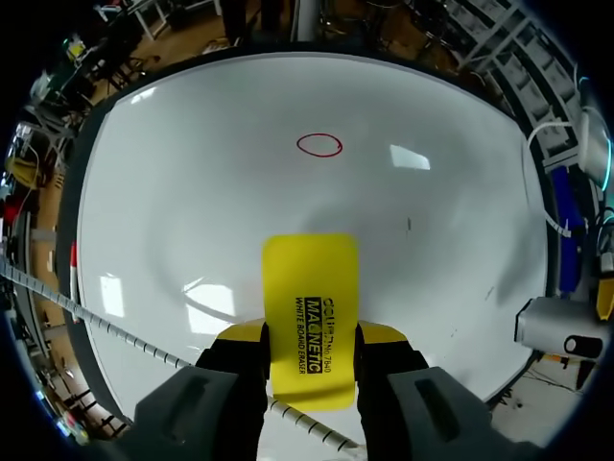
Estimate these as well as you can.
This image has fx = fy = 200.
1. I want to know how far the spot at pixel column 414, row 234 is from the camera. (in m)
Approx. 0.179 m
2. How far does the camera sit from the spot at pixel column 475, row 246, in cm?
Approx. 18.5 cm
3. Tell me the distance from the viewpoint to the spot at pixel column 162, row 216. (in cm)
Approx. 16.2 cm
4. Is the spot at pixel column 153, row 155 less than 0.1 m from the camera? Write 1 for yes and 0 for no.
0
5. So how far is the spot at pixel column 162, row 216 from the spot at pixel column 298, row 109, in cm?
Approx. 17.7 cm
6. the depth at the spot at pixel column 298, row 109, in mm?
Approx. 181 mm
